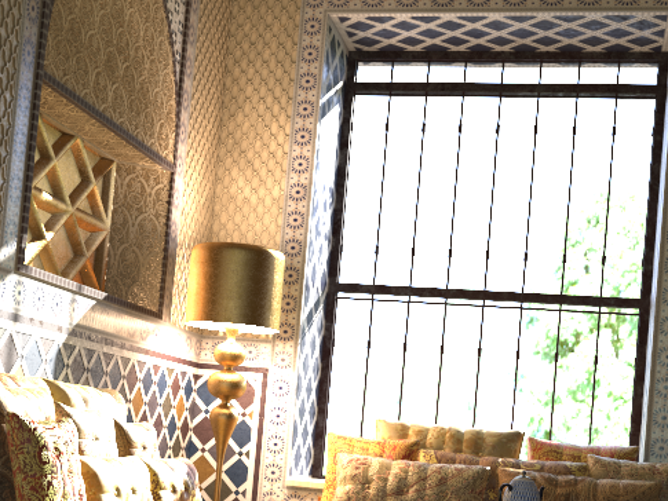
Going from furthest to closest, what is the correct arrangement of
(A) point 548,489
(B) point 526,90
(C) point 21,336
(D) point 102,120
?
1. (B) point 526,90
2. (A) point 548,489
3. (D) point 102,120
4. (C) point 21,336

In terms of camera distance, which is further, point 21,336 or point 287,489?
point 287,489

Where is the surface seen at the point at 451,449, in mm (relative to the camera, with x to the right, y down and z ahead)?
(911, 1548, 9456)

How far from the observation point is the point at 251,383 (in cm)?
1018

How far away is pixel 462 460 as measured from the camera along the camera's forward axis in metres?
9.26

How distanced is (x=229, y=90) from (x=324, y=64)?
845mm

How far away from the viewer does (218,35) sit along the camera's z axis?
10.5m

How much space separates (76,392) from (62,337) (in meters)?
0.46

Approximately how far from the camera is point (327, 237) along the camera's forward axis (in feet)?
36.2

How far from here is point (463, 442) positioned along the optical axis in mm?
9493

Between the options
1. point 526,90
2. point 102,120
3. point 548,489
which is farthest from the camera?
point 526,90

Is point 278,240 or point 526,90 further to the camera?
point 526,90

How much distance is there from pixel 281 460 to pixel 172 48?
3.41 m

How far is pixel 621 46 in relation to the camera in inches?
429

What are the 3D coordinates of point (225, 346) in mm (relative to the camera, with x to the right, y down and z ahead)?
(-841, 738, 9371)

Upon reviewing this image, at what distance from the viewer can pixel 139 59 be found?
871cm

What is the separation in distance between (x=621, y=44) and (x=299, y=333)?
3717 millimetres

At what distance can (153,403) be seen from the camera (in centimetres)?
926

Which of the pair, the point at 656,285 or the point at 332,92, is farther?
the point at 332,92

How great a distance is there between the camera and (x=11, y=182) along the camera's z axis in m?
6.87

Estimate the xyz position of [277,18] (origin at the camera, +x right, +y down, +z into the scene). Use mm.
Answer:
(-492, -1964, 10693)

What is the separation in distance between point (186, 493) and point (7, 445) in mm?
1958

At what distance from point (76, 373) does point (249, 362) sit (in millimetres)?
2578
